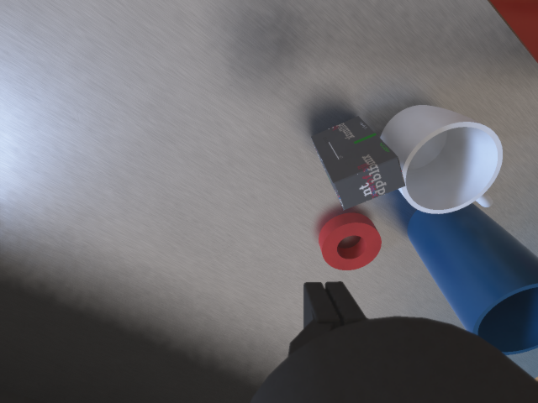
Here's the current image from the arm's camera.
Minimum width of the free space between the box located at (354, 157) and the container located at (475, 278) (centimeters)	10.2
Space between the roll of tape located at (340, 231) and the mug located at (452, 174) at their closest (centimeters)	5.5
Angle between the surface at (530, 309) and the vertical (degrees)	1
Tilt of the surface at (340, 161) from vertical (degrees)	0
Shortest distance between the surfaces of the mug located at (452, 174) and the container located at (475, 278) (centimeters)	1.2
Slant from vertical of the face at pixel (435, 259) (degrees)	2
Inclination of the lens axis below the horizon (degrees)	59
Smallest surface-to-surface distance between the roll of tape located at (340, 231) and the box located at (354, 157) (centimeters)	7.1
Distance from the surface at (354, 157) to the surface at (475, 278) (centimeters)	14.1
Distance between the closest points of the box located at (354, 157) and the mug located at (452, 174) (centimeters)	0.8
